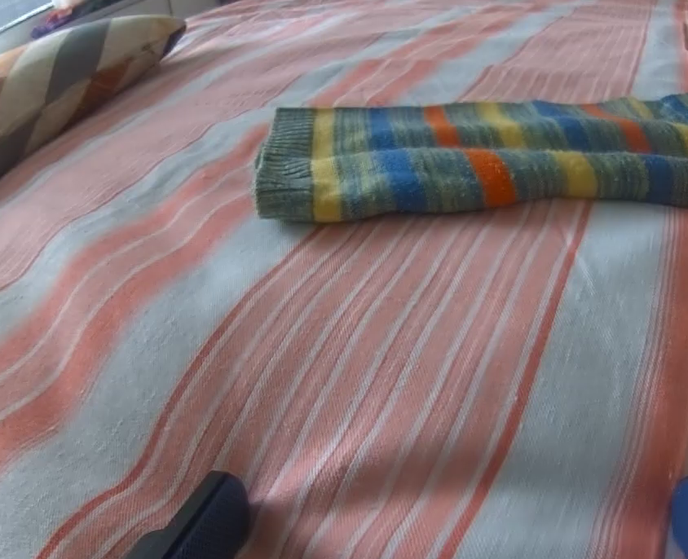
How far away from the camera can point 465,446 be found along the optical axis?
9.3 centimetres

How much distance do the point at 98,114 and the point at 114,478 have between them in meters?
0.343

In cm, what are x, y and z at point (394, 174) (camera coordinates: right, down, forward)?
(1.5, -3.4, 15.9)

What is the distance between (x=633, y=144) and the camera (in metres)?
0.169

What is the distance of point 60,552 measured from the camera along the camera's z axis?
0.087 meters

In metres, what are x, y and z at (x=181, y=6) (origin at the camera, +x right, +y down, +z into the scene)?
(-0.715, -1.107, 1.767)

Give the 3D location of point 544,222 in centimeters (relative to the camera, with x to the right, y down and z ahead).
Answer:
(6.0, -1.9, 14.5)

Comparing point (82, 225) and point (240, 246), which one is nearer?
point (240, 246)

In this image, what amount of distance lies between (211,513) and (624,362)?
93 mm

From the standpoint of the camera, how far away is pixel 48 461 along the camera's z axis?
0.105 m

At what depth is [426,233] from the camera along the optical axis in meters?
0.150

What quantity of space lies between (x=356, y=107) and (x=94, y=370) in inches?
6.35

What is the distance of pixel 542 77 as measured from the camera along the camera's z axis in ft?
0.813

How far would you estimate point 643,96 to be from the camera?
219mm

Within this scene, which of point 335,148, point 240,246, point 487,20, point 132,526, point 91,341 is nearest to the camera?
point 132,526

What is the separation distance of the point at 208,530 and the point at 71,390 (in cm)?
6.9

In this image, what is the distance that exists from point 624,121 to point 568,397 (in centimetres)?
14.0

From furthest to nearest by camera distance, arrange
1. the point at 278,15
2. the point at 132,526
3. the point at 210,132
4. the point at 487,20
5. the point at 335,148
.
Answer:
the point at 278,15, the point at 487,20, the point at 210,132, the point at 335,148, the point at 132,526

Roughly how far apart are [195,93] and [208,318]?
0.791 ft

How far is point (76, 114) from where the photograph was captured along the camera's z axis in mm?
353

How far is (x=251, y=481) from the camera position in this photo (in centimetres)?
9.7

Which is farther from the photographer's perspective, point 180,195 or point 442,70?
point 442,70

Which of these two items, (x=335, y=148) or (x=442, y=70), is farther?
(x=442, y=70)
